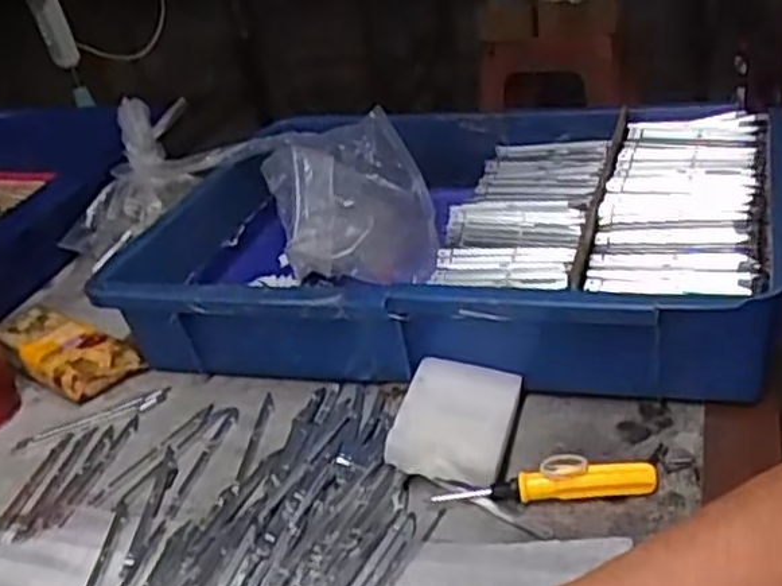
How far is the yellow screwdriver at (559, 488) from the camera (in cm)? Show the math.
Edge pixels: (432, 496), (658, 480)
Physical span across the line of sight ~ 11.7 cm
Apparent span = sqrt((658 - 432)**2 + (496 - 480)**2) = 227 px
Focal length ~ 880 px
Distance = focal length * physical span / apparent span = 880 * 11.7 / 227 = 45.4 cm
